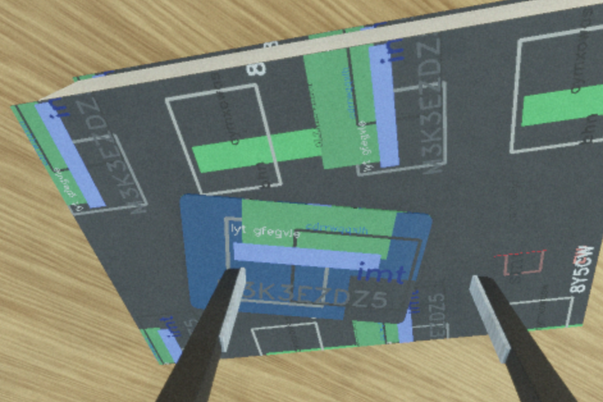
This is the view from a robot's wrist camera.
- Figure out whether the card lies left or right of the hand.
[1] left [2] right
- 1
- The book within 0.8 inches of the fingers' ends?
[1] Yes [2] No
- 2
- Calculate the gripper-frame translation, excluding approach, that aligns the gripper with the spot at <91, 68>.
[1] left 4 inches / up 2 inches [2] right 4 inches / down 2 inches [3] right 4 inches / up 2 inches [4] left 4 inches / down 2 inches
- 1
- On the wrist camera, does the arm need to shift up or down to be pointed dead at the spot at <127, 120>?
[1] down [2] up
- 2
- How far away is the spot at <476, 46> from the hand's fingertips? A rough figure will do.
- 3 inches
